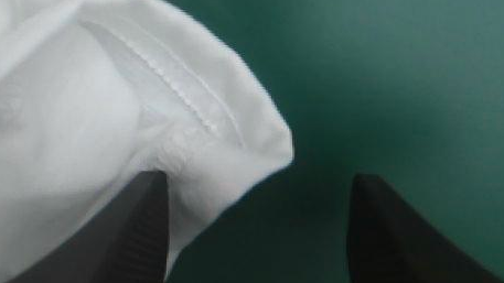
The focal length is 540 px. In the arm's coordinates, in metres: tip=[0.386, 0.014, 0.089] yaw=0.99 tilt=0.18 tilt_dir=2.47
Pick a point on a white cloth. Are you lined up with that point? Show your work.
White cloth: at (44, 95)
Where the gripper would land: (257, 190)
Offset right in the picture ≈ -0.048 m
Offset up in the picture ≈ 0.025 m
Picture right, in the arm's axes = (cos(yaw), sin(yaw)) = (cos(0.99), sin(0.99)) = (0.549, 0.836)
Picture up, in the arm's axes = (-sin(yaw), cos(yaw)) = (-0.836, 0.549)
Move = offset right · picture right + offset up · picture up = -0.048 · (0.549, 0.836) + 0.025 · (-0.836, 0.549) = (-0.047, -0.026) m
Target = tip + move = (0.386, 0.014) + (-0.047, -0.026) = (0.339, -0.012) m
Distance to move = √((-0.047)² + (-0.026)²) = 0.054 m
Lined up (within 0.02 m)? 0.054 ≥ 0.02, so no
